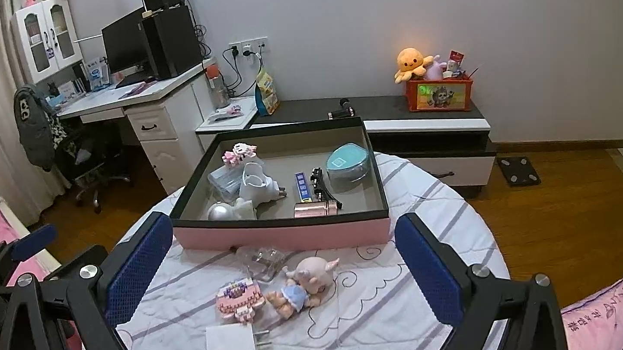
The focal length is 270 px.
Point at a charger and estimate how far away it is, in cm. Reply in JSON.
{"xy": [231, 345], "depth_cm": 19.6}
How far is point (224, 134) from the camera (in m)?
0.505
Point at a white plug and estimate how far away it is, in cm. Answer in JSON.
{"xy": [255, 183], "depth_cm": 38.0}
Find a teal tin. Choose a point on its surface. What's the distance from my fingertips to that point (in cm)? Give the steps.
Where the fingertips would meet: pixel (284, 213), depth ≈ 12.9 cm
Teal tin: pixel (348, 168), depth ≈ 37.5 cm
Forward = object depth - fingertip depth = 37.5 - 12.9 = 24.6 cm
Right of the fingertips ≈ 9.4 cm
Down from the fingertips ≈ 0.4 cm
Total distance = √(forward² + right² + down²) = √(24.6² + 9.4² + 0.4²) = 26.3 cm
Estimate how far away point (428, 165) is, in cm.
108.3
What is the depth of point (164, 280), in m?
0.291
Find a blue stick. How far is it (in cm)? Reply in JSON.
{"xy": [302, 187], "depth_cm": 37.6}
